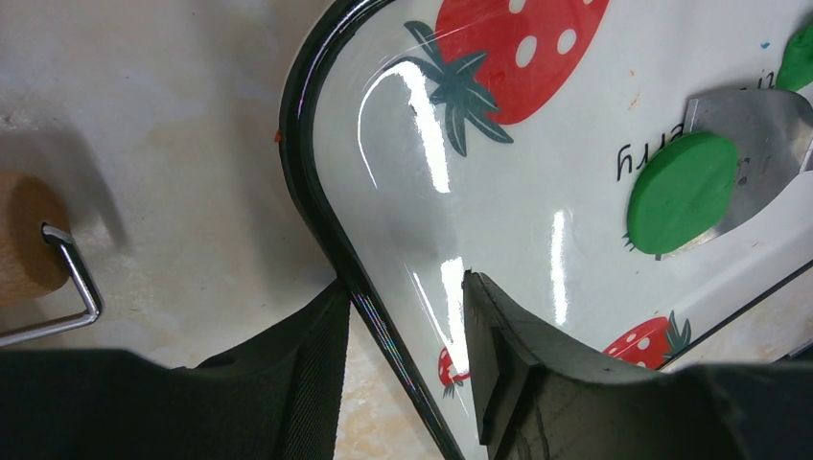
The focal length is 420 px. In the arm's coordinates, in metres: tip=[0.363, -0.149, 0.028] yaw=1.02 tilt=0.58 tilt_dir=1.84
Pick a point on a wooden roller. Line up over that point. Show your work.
Wooden roller: pixel (32, 265)
Spot straight below the gripper: (405, 274)
Error right in the image ≈ -0.091 m
Error up in the image ≈ 0.041 m
Image right, in the arm's axes = (cos(yaw), sin(yaw)) = (cos(1.02), sin(1.02)) = (0.523, 0.852)
Image up, in the arm's axes = (-sin(yaw), cos(yaw)) = (-0.852, 0.523)
Move = error right × image right + error up × image up = -0.091 × (0.523, 0.852) + 0.041 × (-0.852, 0.523) = (-0.083, -0.056) m
Target = tip + move = (0.363, -0.149) + (-0.083, -0.056) = (0.280, -0.205) m
Length of the move = √((-0.083)² + (-0.056)²) = 0.100 m
Lined up to begin with (within 0.02 m)? 0.100 ≥ 0.02, so no
